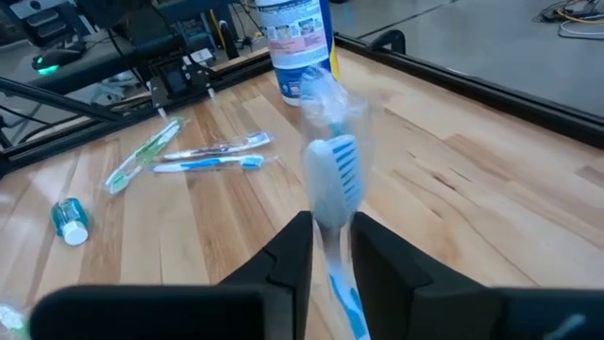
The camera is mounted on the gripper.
### Getting the toothbrush @ (250, 161) to the white cap @ (74, 229) means moving it which way on screen, right or left?
left

### In the picture, does the path from the toothbrush @ (250, 161) to the white cap @ (74, 229) go down or up?
down

